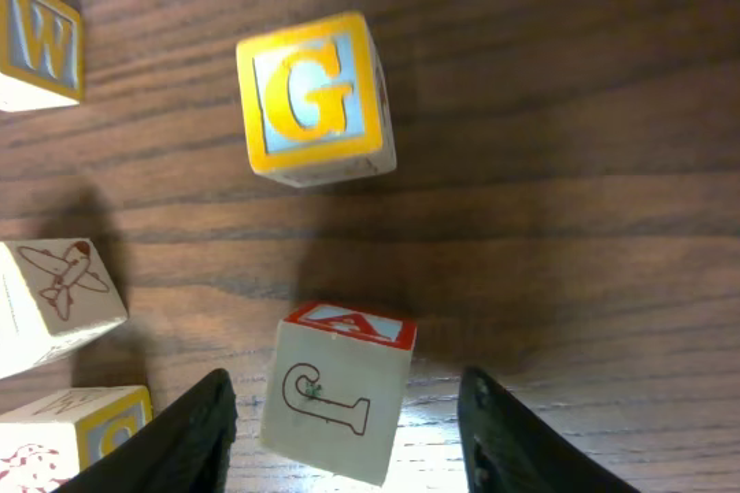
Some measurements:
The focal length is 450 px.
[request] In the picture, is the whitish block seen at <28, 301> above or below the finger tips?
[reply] Above
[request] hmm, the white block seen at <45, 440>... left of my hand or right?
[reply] Left
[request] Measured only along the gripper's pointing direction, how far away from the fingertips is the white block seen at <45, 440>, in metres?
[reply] 0.009 m
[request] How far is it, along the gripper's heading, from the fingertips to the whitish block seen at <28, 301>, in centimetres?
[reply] 2.3 cm
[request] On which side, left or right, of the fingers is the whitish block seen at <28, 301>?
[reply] Left
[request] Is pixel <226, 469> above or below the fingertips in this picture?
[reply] Below
